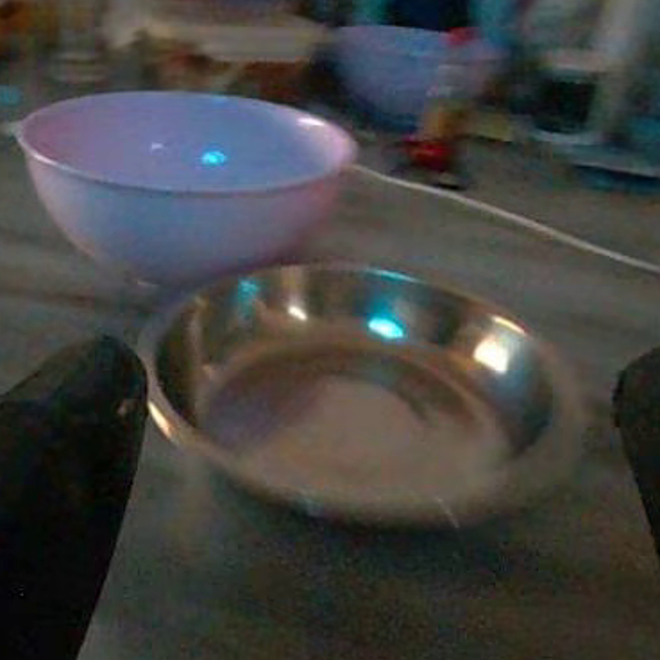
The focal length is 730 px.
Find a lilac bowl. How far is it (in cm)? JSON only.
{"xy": [138, 211], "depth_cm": 25.2}
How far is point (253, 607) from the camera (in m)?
0.171
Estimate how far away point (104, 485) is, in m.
0.082
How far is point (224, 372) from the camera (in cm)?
24.7
